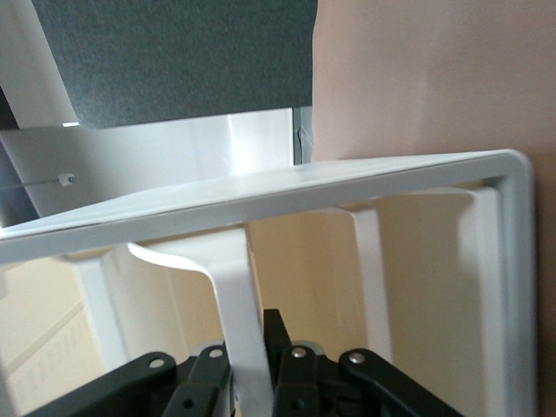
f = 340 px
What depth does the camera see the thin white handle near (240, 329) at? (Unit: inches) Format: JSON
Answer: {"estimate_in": 4.6}
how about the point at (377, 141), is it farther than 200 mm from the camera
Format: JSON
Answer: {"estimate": true}
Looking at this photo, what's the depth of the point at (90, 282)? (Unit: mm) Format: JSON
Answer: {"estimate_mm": 154}
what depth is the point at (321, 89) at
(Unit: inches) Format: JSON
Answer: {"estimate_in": 20.9}
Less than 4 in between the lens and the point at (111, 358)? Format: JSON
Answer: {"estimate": false}
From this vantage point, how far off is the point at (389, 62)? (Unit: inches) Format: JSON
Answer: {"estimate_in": 12.1}
